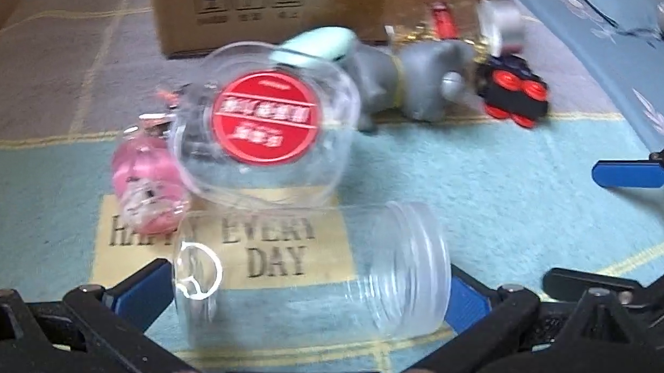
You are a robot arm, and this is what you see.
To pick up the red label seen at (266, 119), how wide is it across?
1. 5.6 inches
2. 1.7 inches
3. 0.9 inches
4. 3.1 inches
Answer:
2
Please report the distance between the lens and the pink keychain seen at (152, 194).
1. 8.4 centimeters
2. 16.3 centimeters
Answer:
2
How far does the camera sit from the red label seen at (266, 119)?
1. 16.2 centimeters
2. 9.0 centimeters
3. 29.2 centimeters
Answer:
1
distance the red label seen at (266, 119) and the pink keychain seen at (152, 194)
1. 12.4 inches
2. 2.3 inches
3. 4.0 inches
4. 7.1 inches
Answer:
2
